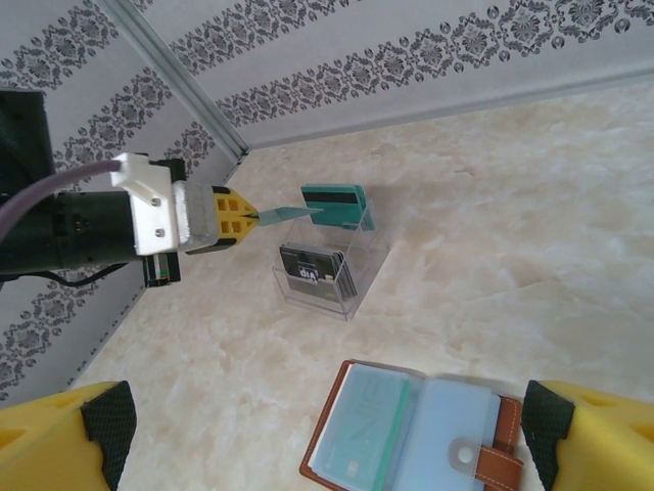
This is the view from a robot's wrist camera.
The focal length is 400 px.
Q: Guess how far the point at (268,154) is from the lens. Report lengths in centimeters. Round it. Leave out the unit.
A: 79
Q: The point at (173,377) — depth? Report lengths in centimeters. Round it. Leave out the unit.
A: 51
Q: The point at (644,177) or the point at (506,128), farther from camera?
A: point at (506,128)
